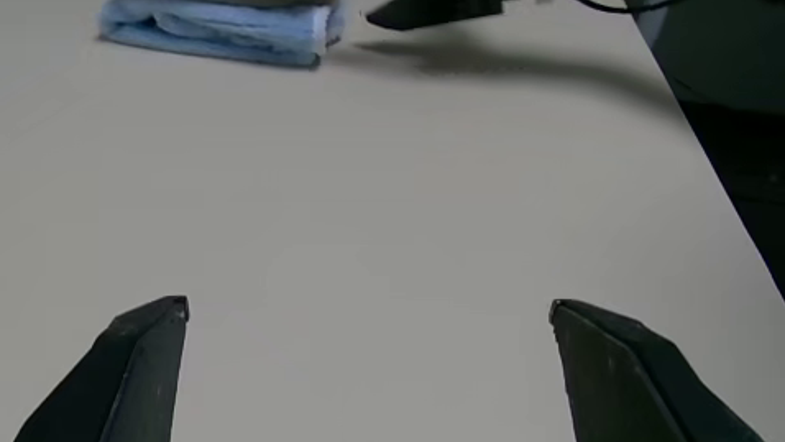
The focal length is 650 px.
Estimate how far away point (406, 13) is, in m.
0.464
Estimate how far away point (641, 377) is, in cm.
8.8
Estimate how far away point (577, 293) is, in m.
0.292
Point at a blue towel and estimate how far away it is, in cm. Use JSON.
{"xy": [288, 35], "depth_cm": 46.4}
